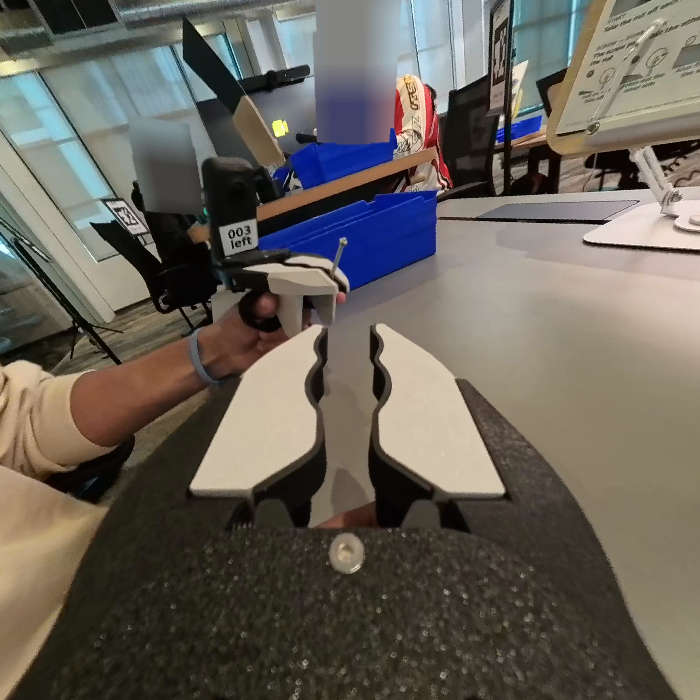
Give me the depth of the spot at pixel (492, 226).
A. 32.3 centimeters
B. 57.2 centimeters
B. 57.2 centimeters
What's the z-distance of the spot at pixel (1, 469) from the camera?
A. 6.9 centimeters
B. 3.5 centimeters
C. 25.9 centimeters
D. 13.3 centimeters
C. 25.9 centimeters
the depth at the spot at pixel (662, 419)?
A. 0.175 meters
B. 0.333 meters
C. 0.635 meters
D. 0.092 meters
A. 0.175 meters
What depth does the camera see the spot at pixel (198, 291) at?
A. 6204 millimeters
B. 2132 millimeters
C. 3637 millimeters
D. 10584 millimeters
B. 2132 millimeters
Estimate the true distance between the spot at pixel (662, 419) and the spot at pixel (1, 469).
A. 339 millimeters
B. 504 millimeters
B. 504 millimeters
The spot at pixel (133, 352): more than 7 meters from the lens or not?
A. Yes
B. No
B. No
